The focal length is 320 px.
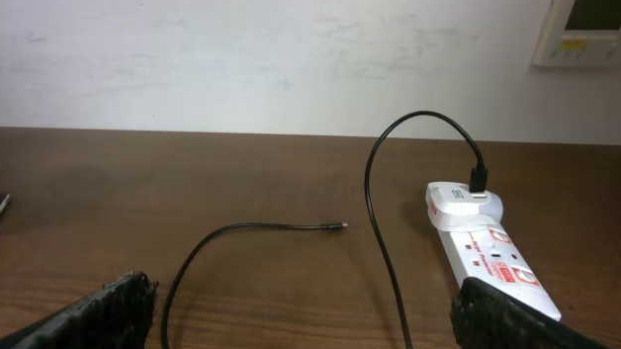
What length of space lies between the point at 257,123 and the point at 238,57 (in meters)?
0.124

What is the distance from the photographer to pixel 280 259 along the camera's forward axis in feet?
1.107

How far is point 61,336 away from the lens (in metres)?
0.061

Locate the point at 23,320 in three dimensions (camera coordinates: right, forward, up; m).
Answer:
(-0.248, 0.273, -0.126)

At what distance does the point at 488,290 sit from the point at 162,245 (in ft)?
1.140

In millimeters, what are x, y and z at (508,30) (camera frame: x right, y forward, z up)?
(322, 519, 234)

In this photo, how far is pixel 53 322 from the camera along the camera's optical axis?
62mm

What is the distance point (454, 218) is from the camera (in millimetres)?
332

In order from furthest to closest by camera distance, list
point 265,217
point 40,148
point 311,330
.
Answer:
point 40,148, point 265,217, point 311,330

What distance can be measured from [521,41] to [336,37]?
303mm

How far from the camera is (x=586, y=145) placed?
59.4cm

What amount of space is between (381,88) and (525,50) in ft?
0.789

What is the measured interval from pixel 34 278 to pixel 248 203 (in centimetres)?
23.2

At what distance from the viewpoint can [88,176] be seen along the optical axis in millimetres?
484

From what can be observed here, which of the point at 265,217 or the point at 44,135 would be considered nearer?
the point at 265,217

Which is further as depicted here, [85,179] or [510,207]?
[85,179]

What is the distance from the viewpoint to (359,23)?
527 millimetres

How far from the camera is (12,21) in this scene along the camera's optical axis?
0.553 meters

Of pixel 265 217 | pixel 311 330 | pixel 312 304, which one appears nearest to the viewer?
pixel 311 330

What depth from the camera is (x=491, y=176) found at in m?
0.492

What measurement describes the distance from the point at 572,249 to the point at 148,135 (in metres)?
0.680

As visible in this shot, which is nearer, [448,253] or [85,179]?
[448,253]

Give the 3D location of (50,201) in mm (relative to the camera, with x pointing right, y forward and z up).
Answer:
(-353, 428, -36)
